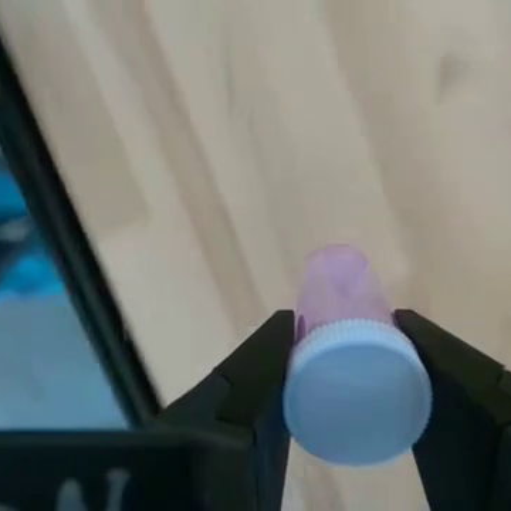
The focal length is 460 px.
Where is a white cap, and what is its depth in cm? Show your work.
Location: (358, 392)
Edge pixels: (284, 392), (430, 392)
Span in the image = 430 − 284 = 146 px
True span ≈ 2.4 cm
Distance from the camera = focal length × true span ÷ span in the image = 460 × 2.4 ÷ 146 = 7.6 cm
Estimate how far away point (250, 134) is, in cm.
26.9
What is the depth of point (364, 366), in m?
0.073
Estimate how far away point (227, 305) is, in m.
0.292
